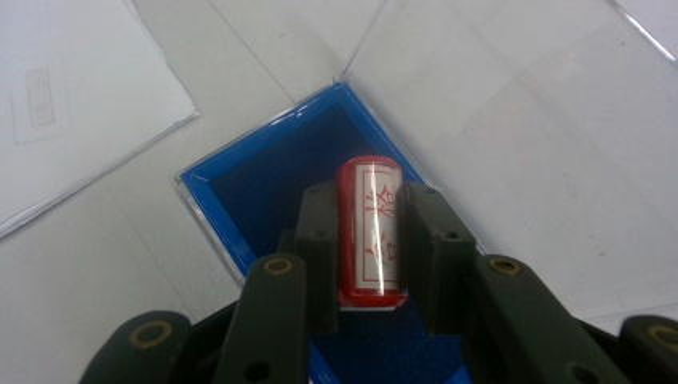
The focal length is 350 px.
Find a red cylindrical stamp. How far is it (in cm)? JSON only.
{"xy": [370, 175], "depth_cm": 9.3}
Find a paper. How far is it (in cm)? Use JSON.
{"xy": [95, 100], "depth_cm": 16.0}
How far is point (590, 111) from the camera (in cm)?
18.6
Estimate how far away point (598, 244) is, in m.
0.166
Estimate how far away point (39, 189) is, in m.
0.147
